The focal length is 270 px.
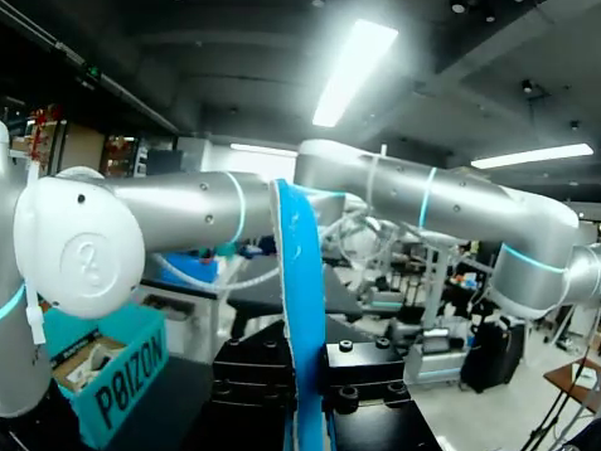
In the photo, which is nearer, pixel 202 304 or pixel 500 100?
pixel 202 304

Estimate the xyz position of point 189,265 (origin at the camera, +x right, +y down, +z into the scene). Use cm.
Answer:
(-64.3, 23.0, 144.2)

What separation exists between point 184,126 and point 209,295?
3.987 m

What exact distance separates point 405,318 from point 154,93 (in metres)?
4.357

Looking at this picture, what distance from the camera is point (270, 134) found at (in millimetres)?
4780

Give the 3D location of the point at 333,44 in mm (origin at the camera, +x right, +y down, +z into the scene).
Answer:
(312, -1785, 2183)

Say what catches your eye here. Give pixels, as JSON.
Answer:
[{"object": "insole", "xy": [301, 318]}]

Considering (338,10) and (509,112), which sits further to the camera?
(509,112)

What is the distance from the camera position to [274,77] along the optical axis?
10.275ft

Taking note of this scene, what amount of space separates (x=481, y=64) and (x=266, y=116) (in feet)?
12.396

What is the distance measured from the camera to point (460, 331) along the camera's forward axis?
1.903 meters

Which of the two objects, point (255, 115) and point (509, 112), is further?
point (255, 115)

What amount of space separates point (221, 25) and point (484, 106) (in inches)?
115.88

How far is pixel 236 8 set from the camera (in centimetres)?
180.5

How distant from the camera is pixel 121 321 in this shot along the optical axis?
23.32 inches

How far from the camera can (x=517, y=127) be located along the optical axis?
248.7cm

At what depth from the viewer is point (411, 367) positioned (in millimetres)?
1603

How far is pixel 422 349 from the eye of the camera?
1618 mm
